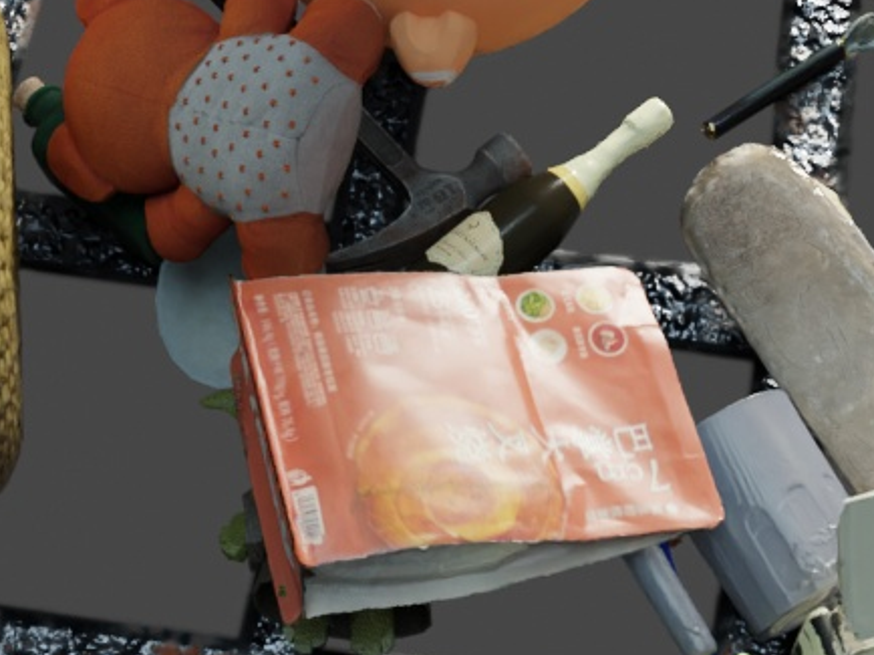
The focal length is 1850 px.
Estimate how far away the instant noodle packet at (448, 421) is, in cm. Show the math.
Opposite edges: (242, 440), (700, 440)
Actual size ≈ 22.6 cm
Apparent size = 700 − 242 = 458 px
Distance = focal length × actual size / apparent size = 1850 × 22.6 / 458 = 91.3 cm
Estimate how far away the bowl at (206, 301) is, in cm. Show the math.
Opposite edges: (226, 230), (209, 389)
Actual size ≈ 8.8 cm
Apparent size = √((226 − 209)² + (389 − 230)²) = 160 px
Distance = focal length × actual size / apparent size = 1850 × 8.8 / 160 = 101.8 cm
